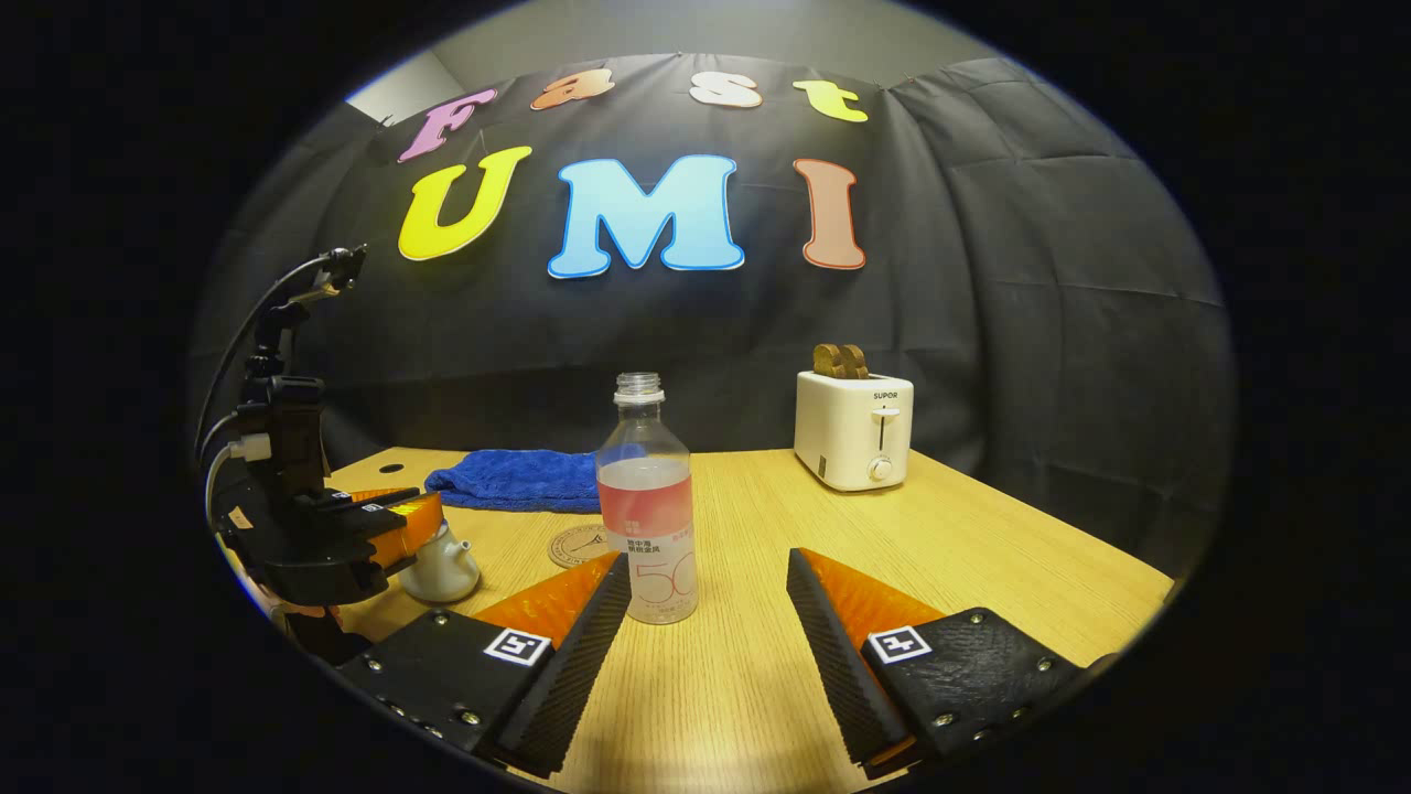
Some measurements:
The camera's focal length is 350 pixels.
Suppose a laser rangefinder on the camera measures both. Which reflection returns sooner, the bottle at (644, 459) or the white toaster? The bottle
When painting this scene from back to front, would the white toaster be painted after the bottle at (644, 459)? No
